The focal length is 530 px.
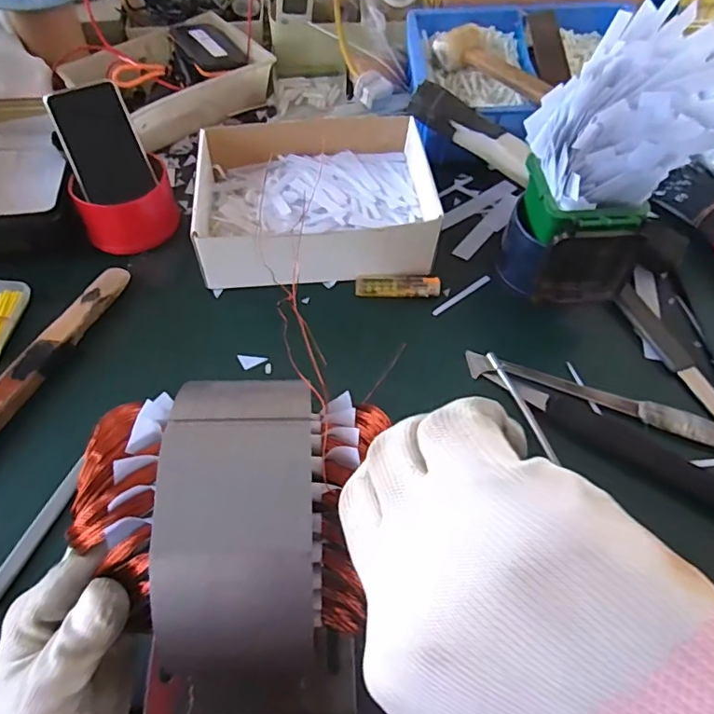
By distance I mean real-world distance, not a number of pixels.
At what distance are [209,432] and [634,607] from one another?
0.176 metres

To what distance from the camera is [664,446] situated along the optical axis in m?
0.478

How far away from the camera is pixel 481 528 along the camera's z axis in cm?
14.0

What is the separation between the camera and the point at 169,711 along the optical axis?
0.325 meters

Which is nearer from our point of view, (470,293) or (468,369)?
(468,369)

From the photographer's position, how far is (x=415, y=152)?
2.011 feet

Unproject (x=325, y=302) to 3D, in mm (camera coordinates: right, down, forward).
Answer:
(-34, -57, 544)

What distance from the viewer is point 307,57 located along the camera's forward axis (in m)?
0.753

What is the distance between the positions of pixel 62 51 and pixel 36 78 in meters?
0.061

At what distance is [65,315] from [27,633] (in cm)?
32.9

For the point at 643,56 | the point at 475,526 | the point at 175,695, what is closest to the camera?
the point at 475,526

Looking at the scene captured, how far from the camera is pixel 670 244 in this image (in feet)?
1.835

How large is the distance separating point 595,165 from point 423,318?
19.7cm

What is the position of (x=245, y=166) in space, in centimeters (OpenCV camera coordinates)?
(-13.5, -23.1, 62.1)

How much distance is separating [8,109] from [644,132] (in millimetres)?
707

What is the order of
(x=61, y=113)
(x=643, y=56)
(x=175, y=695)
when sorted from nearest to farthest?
(x=175, y=695) → (x=643, y=56) → (x=61, y=113)

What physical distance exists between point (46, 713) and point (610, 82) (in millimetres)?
530

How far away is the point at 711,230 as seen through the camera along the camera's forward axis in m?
0.595

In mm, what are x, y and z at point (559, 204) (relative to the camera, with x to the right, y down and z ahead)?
(172, -131, 464)

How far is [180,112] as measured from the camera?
0.655 m

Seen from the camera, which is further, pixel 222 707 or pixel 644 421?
pixel 644 421

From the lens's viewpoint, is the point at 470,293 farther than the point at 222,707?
Yes

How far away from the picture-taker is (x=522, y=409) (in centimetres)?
48.0
